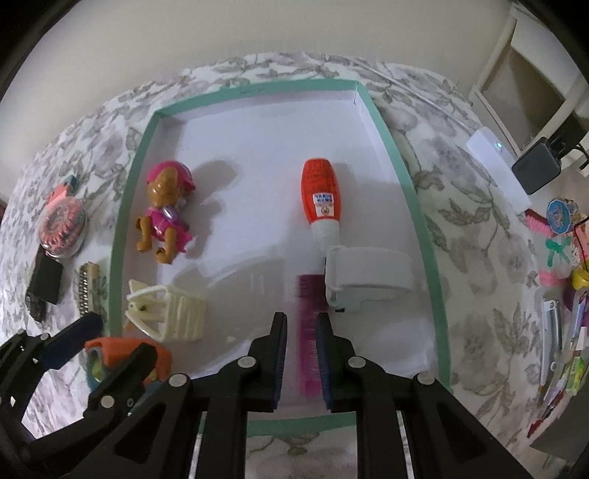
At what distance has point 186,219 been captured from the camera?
0.168m

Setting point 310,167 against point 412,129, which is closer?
point 310,167

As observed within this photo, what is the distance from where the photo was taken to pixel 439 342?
12.3cm

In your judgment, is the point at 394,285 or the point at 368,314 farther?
the point at 368,314

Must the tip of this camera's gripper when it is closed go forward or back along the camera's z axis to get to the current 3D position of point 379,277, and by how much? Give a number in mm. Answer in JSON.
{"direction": "back", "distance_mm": 22}

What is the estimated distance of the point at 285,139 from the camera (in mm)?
190

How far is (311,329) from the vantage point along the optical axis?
0.131m

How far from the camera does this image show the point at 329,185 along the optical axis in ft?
0.502

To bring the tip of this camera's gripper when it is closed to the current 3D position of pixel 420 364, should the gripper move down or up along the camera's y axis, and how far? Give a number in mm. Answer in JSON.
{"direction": "down", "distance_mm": 42}

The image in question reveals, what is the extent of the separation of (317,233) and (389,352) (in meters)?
0.098

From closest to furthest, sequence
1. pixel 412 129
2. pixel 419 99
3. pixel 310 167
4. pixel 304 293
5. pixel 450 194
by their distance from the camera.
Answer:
pixel 304 293, pixel 310 167, pixel 450 194, pixel 412 129, pixel 419 99

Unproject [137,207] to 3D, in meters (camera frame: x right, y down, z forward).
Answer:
(-0.145, -0.046, 0.162)

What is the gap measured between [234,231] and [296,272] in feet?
0.184

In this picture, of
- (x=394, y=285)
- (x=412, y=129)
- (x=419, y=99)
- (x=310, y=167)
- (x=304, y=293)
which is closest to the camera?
(x=394, y=285)

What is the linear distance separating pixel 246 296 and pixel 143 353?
3.14 inches

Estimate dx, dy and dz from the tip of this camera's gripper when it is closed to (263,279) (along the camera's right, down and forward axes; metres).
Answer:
(-0.026, -0.023, 0.026)

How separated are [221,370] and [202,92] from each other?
12.71 inches

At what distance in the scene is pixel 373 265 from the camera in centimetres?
10.9

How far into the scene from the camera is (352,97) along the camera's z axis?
0.664 feet

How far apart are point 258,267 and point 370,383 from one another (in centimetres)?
11.1

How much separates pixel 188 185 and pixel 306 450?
0.731 feet

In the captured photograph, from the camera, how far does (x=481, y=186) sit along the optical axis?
7.29 inches

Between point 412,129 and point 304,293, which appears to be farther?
point 412,129

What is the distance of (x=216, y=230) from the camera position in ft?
0.543

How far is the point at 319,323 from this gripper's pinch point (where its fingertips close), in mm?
22

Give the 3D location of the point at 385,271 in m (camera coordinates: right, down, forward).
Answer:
(0.044, 0.006, 0.108)

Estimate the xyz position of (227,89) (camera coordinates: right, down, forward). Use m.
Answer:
(-0.075, -0.178, 0.180)
